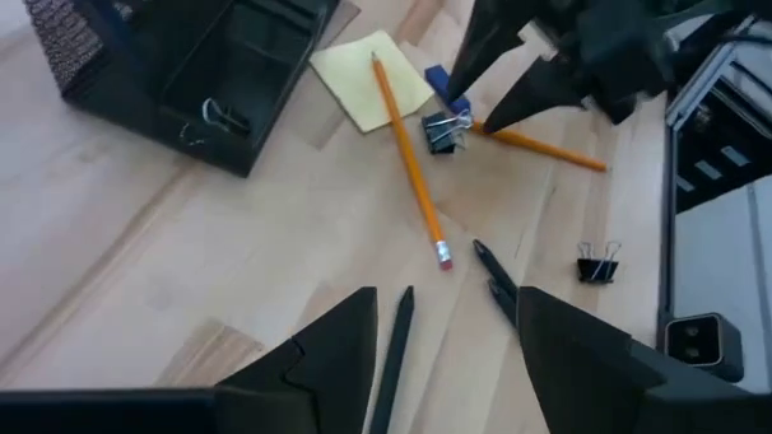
end effector lateral offset to the black binder clip at pixel <595, 269> - right by 14 cm
end effector move to the orange pencil at pixel <403, 140> (L/R, U/D, F/B) - left by 2 cm, up by 1 cm and forward by 22 cm
gripper line to the blue eraser, vertical (wrist cam) - up by 6 cm
the blue eraser depth along approach from the gripper tips - 28 cm
end effector approach distance the black binder clip at pixel <595, 269> - 21 cm
